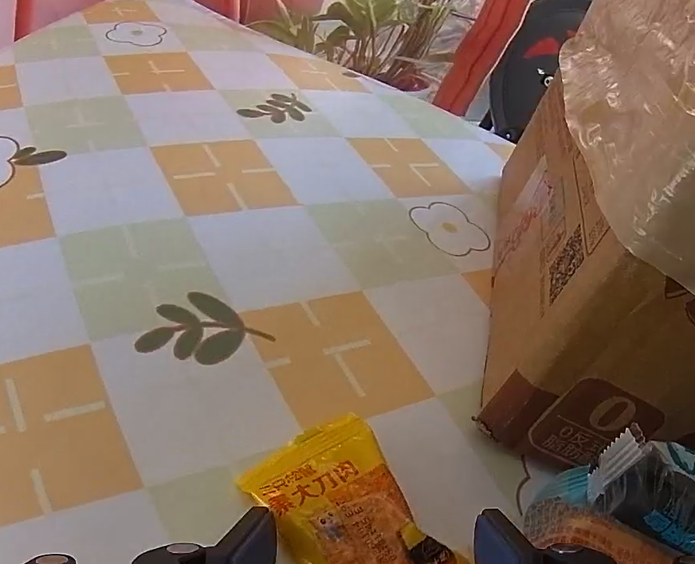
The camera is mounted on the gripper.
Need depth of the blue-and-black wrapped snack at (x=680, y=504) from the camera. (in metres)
Roughly 0.153 metres.
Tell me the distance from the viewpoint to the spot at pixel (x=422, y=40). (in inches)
Maybe 37.0 inches.
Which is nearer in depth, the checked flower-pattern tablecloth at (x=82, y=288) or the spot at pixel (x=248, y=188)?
Looks like the checked flower-pattern tablecloth at (x=82, y=288).
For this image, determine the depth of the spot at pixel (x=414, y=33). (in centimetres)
The spot at pixel (x=414, y=33) sits about 91.8 centimetres away.
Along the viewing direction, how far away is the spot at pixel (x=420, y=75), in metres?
0.992 metres from the camera.
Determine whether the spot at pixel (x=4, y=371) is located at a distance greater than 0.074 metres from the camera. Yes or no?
yes
